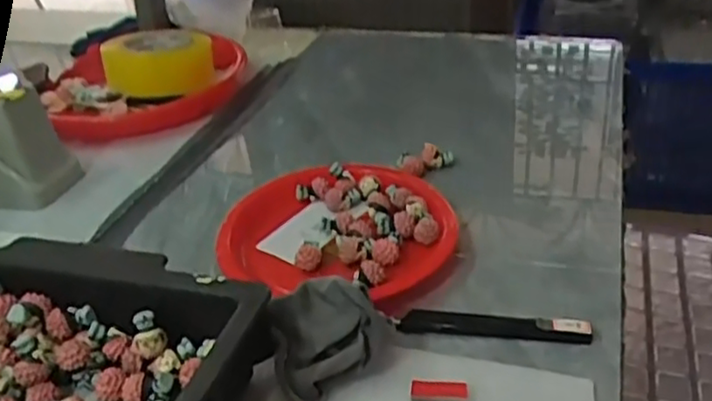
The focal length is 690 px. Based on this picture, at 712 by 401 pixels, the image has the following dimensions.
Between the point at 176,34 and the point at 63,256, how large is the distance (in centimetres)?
45.7

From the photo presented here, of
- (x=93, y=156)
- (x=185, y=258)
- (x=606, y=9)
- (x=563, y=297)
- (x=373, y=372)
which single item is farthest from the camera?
(x=606, y=9)

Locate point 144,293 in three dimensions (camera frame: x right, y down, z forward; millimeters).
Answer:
(-130, 58, 428)

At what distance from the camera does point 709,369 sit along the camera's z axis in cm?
83.4

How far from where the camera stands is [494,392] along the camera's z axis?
1.325ft

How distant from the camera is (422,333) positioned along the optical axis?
45.8 centimetres

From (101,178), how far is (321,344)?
35.9cm

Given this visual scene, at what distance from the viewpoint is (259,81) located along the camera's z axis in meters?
0.832

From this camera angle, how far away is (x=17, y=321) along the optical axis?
0.433m

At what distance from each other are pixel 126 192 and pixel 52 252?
0.196 m

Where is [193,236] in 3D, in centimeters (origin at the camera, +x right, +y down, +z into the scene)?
(-13.7, 3.0, 58.4)

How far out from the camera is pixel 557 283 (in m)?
0.504

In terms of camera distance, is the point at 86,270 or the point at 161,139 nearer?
the point at 86,270

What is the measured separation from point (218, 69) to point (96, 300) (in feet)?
1.625

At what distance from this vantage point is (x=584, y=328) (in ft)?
1.446

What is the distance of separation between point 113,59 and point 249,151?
225 millimetres

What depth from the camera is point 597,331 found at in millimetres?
445

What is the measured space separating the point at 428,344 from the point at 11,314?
263 mm

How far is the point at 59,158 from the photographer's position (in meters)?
0.665

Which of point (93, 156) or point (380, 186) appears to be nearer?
point (380, 186)

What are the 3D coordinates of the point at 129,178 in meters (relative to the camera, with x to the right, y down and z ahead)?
(-0.218, -0.021, 0.667)

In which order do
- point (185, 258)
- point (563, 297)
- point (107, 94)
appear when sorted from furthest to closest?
point (107, 94) → point (185, 258) → point (563, 297)

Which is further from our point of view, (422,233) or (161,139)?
(161,139)
